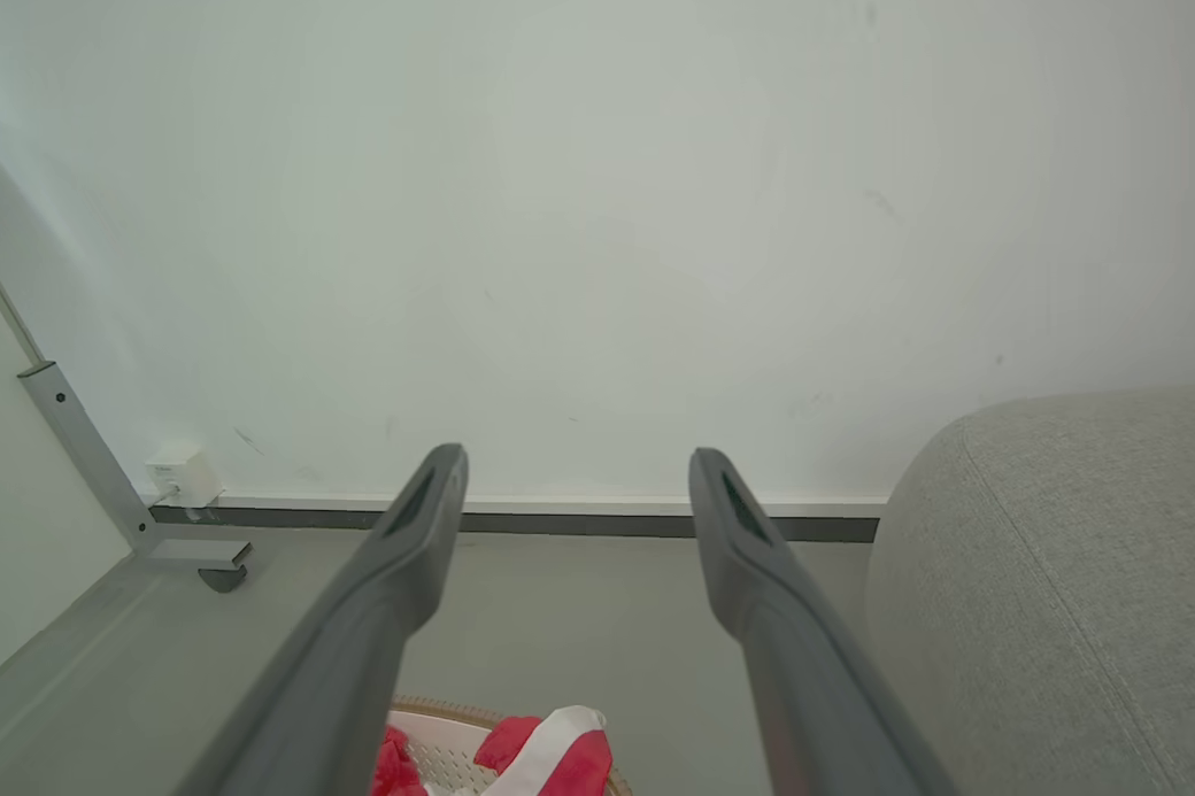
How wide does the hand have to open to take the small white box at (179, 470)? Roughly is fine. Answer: 10 cm
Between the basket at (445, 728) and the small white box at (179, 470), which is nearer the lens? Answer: the basket
